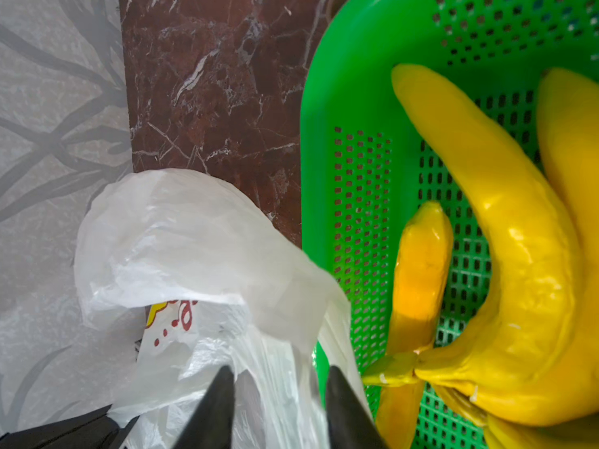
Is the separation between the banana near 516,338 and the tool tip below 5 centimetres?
no

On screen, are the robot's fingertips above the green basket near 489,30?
no

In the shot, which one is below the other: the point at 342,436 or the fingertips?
the point at 342,436

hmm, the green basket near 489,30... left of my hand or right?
right

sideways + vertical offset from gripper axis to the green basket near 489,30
0.117 metres right and 0.109 metres up

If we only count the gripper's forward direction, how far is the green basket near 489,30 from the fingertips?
about 0.119 metres

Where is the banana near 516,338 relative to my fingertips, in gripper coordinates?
0.121 metres right, 0.024 metres down and 0.038 metres forward

